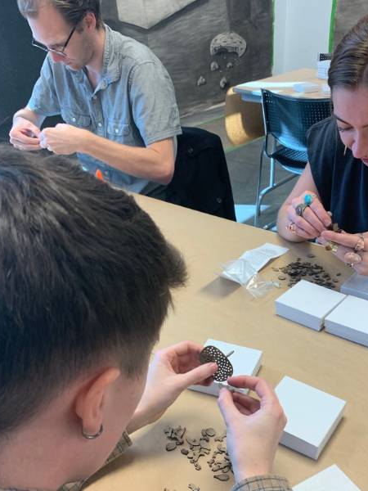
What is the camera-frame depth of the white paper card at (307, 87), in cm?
288.5
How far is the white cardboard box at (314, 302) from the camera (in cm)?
103.5
